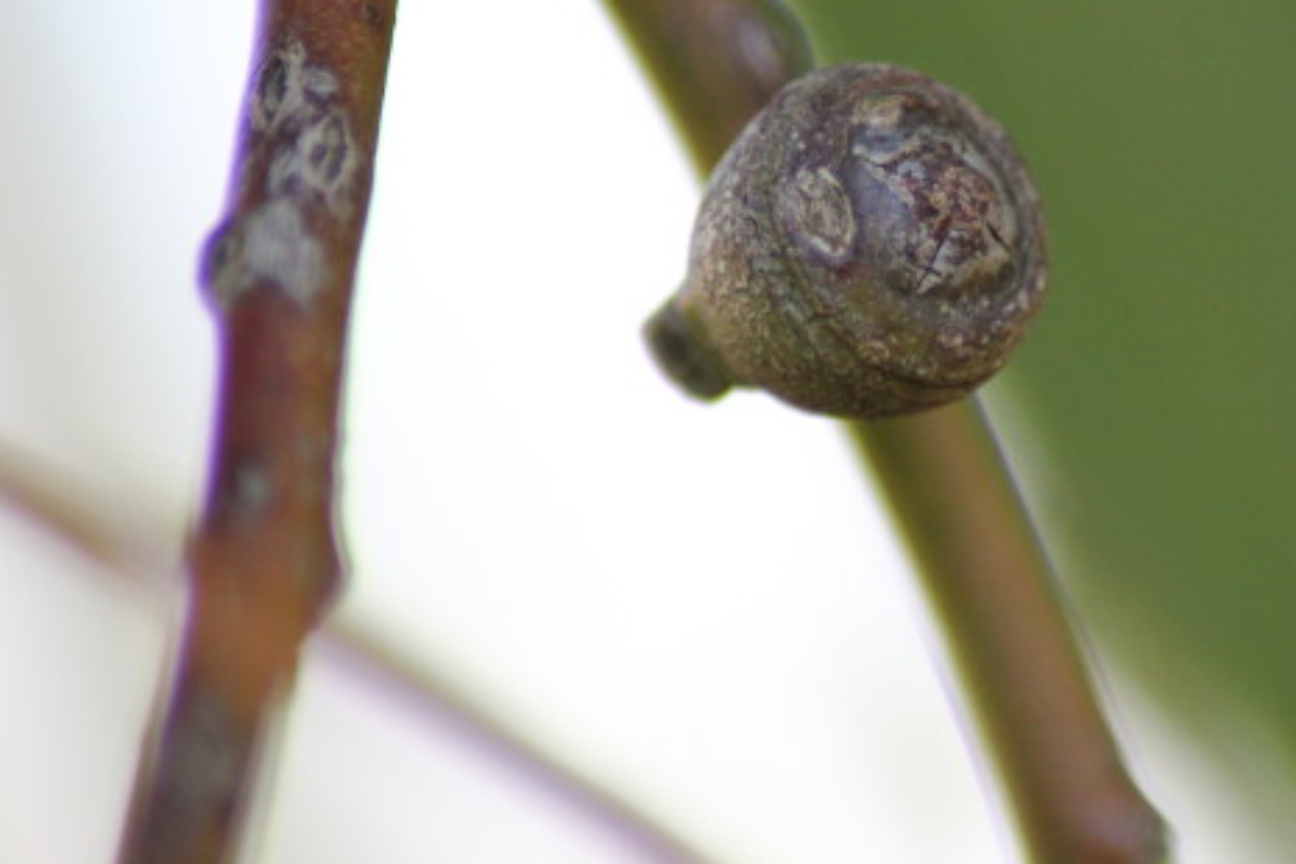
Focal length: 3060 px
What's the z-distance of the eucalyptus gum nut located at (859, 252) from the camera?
10.3 cm.
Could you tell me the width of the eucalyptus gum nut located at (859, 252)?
1.2 cm.
